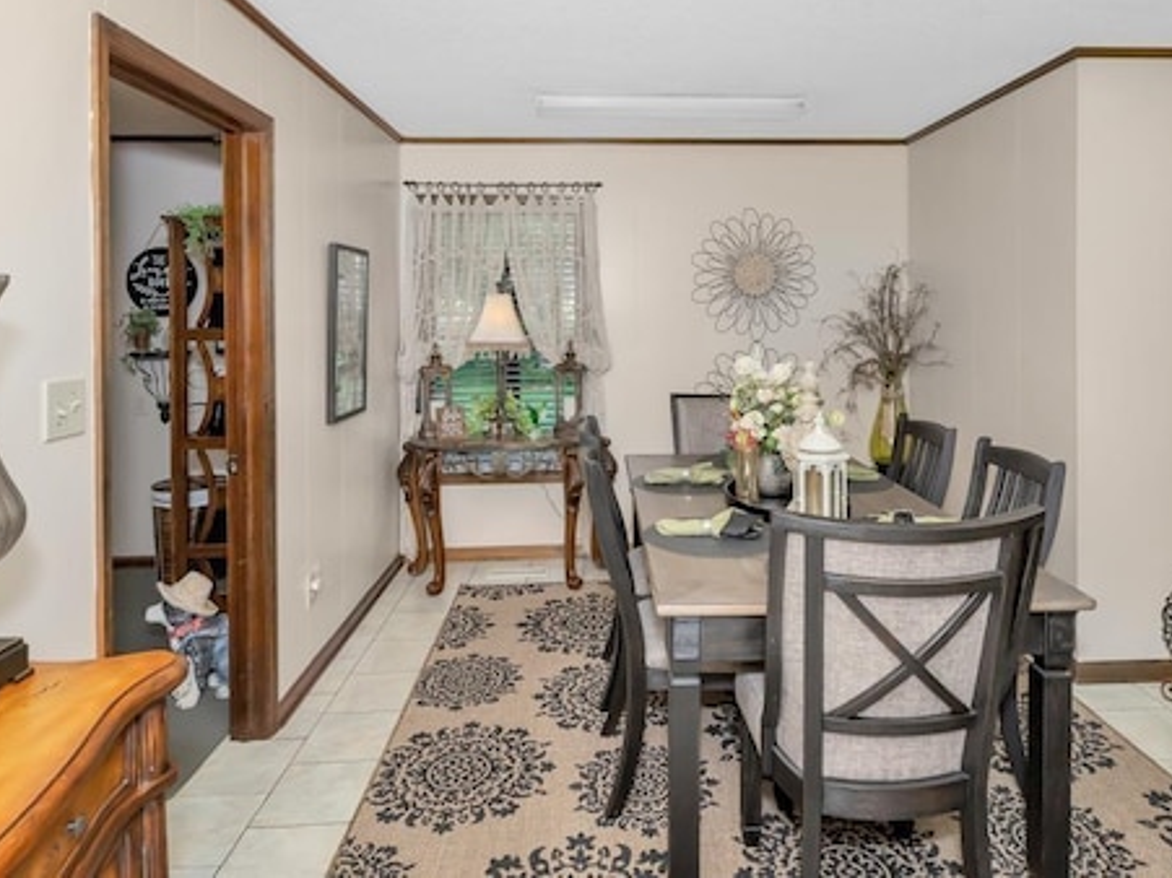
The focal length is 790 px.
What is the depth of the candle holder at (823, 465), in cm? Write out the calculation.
Edges: (822, 410), (814, 516)
Physical size ≈ 30.4 cm
Size in the image = √((822 - 814)² + (516 - 410)²) = 106 px
Depth = focal length × physical size / size in the image = 790 × 30.4 / 106 = 226.6 cm
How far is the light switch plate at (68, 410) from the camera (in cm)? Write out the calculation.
Edges: (65, 378), (65, 440)
Physical size ≈ 13.9 cm
Size in the image = 440 - 378 = 62 px
Depth = focal length × physical size / size in the image = 790 × 13.9 / 62 = 177.1 cm
